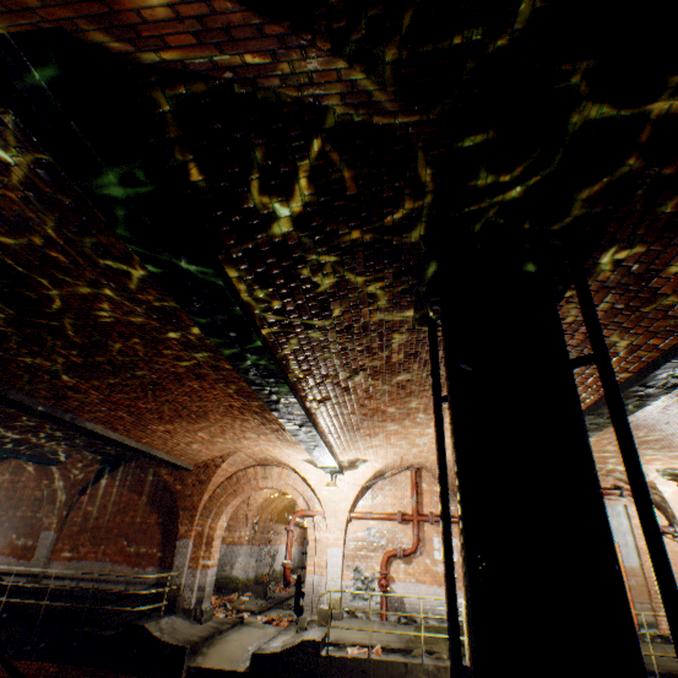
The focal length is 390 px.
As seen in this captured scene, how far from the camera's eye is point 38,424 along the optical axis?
10321mm

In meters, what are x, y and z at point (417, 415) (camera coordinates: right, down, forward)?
(1.59, 1.55, 8.00)

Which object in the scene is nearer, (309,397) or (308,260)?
(308,260)

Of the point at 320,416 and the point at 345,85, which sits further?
the point at 320,416

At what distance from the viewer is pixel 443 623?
1108 cm

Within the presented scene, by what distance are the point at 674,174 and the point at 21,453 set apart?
53.0 feet

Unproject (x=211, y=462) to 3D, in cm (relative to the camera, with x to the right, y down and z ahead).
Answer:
(-417, 404, 1268)

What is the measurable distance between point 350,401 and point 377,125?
5065 mm

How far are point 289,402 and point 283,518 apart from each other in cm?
1931

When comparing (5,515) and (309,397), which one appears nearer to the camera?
(309,397)

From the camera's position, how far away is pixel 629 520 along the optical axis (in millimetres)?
11756

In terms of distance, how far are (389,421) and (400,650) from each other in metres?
6.31

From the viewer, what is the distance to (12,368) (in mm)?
6146

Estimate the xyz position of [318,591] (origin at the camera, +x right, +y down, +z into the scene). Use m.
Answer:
(-0.65, 7.65, 11.77)

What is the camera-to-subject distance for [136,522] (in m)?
13.4

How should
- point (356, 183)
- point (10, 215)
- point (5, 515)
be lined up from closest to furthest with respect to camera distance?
point (356, 183) < point (10, 215) < point (5, 515)

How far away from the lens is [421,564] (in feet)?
39.0

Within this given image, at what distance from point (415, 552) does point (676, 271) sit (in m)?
11.1

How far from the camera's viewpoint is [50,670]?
9766mm

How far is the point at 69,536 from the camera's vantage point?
13.4 m

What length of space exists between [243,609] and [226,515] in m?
4.58

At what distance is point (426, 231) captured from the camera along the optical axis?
3.38 metres

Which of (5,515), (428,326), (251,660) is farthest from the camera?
(5,515)
